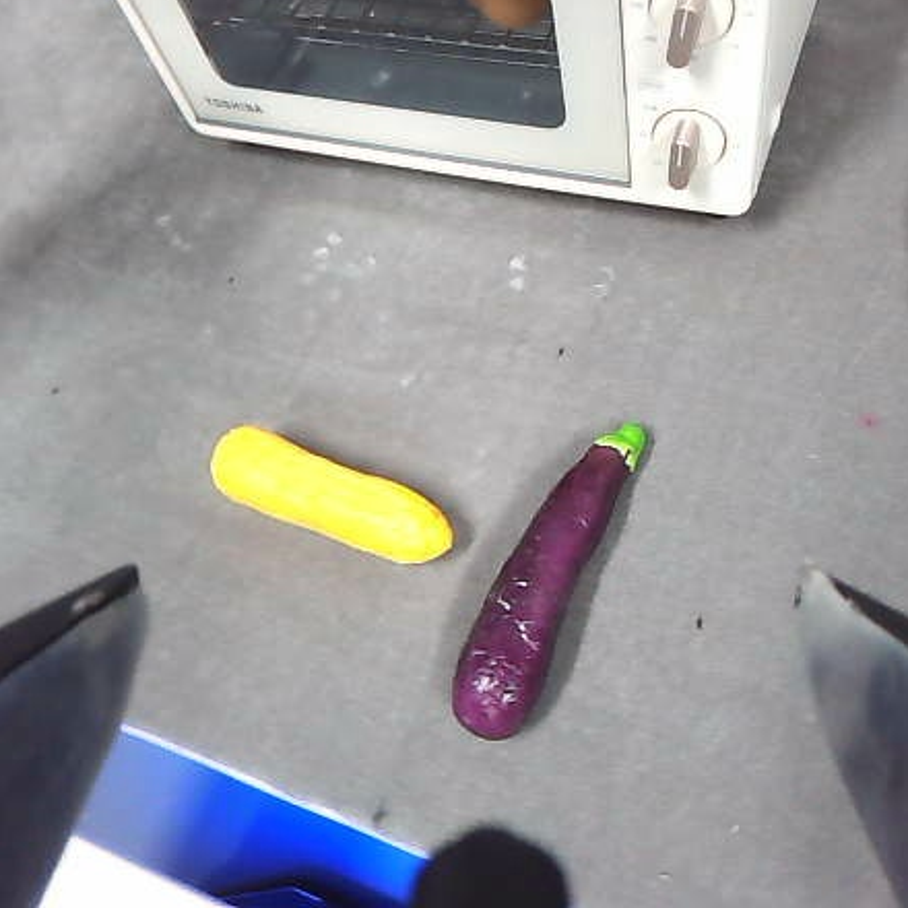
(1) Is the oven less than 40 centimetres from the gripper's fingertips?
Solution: yes
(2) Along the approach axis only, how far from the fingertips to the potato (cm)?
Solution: 35.7
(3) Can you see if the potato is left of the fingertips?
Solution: no
